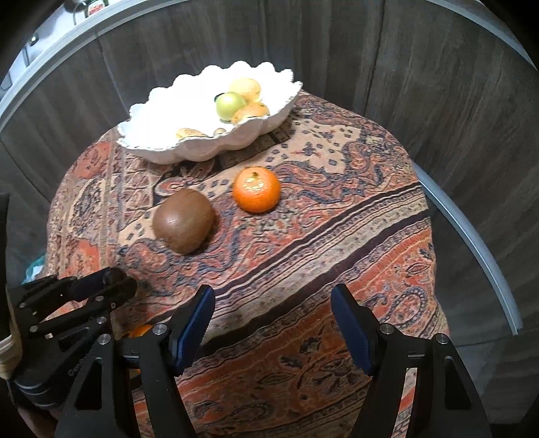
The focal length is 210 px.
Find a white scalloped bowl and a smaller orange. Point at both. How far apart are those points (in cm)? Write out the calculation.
White scalloped bowl: pixel (186, 104), depth ≈ 32.2 cm
Smaller orange: pixel (257, 187), depth ≈ 18.7 cm
Difference in the image plane ≈ 25.7 cm
Depth difference = 32.2 - 18.7 = 13.5 cm
Total distance = √(difference in the image plane² + depth difference²) = √(25.7² + 13.5²) = 29.0 cm
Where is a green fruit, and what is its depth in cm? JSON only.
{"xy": [229, 102], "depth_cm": 26.1}
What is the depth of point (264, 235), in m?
0.198
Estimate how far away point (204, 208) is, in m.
0.175
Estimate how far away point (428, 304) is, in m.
0.143
